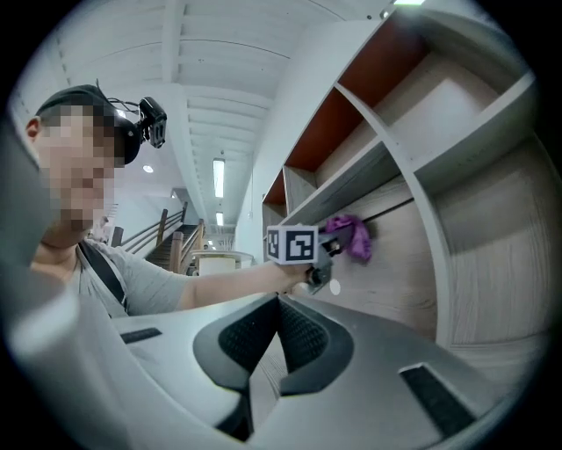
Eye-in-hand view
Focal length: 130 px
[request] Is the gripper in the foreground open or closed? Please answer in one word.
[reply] Open
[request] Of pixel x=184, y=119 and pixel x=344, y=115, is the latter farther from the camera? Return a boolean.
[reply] false
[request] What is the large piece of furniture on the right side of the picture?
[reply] A wooden shelving unit.
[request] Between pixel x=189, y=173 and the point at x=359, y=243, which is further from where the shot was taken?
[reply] pixel x=189, y=173
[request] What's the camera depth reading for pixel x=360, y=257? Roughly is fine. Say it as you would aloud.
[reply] thirty centimetres
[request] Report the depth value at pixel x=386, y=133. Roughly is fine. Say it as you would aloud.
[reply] thirteen centimetres
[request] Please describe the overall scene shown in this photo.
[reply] A person wearing a cap with a camera mounted on it extends an arm toward a wooden shelving unit, where a crumpled purple item is visible near the hand. Black-and-white square markers are attached near the person's wrist, and gripper jaws with dark pads appear in the foreground. A staircase with a railing and ceiling lights can be seen in the background of the white-walled interior.
